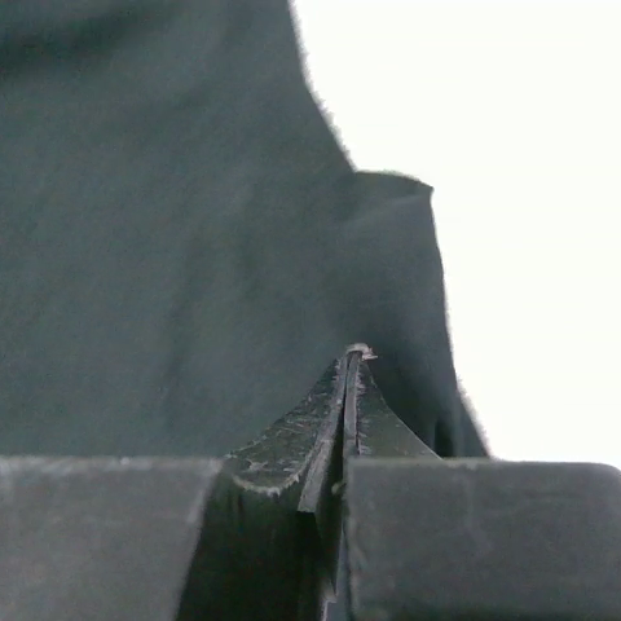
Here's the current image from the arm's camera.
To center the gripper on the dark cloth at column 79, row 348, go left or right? Looks like left.
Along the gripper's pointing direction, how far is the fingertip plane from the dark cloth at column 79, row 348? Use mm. About 8 mm along the axis.
